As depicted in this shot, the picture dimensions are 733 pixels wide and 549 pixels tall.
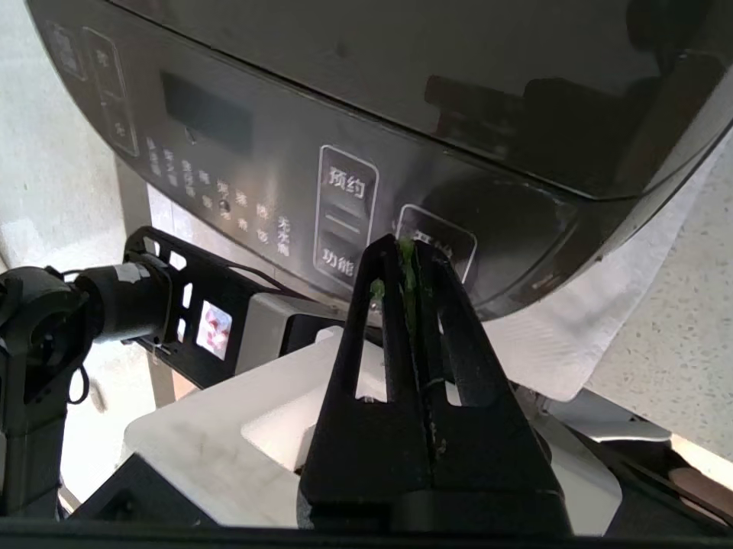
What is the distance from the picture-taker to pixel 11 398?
42.7 centimetres

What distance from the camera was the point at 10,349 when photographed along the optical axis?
0.417 meters

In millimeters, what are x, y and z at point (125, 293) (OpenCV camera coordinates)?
(-246, 19, 495)

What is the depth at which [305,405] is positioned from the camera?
0.335 m

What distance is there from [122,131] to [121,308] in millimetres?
333

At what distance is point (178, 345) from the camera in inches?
21.86

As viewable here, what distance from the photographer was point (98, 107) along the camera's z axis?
0.682ft

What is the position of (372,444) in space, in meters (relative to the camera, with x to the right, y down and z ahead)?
(0.001, 0.027, 0.079)

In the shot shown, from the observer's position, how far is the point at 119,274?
0.499 m

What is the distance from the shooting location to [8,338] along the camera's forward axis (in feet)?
1.364

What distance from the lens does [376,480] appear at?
72mm

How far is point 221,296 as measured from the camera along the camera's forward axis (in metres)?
0.499

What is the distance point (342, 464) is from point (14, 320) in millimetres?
455

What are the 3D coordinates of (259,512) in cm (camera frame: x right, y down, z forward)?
(-5.1, 11.3, 23.1)
